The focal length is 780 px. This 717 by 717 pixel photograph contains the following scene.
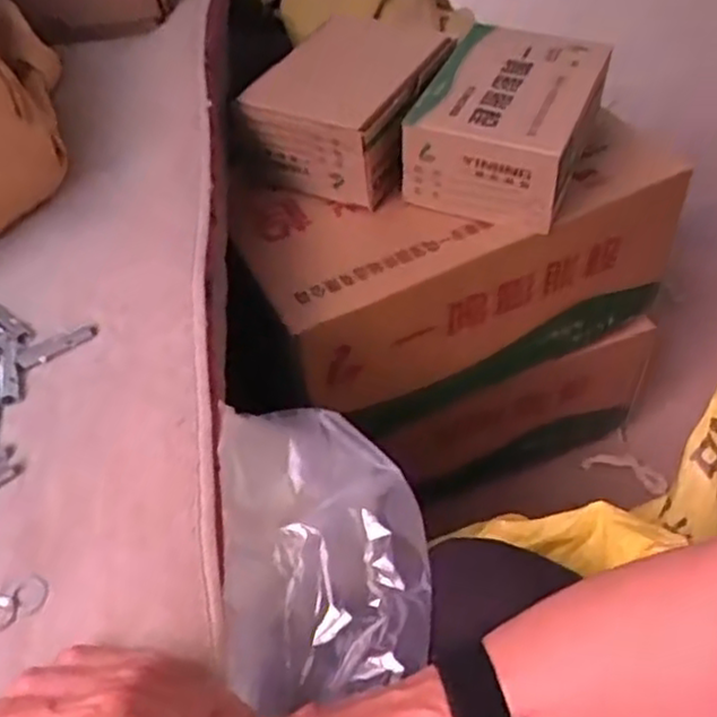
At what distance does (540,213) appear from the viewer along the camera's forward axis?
0.618m

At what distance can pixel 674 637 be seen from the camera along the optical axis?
0.975ft

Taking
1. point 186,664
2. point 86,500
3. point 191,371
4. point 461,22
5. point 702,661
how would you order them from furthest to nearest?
point 461,22 > point 191,371 > point 86,500 > point 186,664 > point 702,661

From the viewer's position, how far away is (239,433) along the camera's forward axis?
0.450 meters

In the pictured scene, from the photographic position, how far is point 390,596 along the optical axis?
397mm

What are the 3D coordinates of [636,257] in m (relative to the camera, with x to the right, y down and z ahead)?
(0.256, -0.093, 0.717)

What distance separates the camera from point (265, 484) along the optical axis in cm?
44.1

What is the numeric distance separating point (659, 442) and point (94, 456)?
69.6cm

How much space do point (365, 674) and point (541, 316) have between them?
42.0 cm

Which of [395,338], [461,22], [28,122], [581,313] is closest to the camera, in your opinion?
[28,122]

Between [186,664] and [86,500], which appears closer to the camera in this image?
[186,664]

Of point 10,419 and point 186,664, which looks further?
point 10,419

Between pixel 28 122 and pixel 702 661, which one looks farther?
pixel 28 122

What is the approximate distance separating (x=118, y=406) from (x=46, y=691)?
0.167 meters

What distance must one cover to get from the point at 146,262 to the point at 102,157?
0.129m

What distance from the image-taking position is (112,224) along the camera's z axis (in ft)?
1.762

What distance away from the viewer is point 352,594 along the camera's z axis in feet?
1.358

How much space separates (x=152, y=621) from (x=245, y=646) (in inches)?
2.28

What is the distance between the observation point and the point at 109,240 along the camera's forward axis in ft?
1.720

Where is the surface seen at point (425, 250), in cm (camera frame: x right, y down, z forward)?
(5.4, -8.7, 62.8)

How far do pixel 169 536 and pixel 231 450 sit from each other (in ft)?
0.226

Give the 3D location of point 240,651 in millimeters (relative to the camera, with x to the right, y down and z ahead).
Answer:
(-58, 145, 387)

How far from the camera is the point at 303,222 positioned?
0.657m
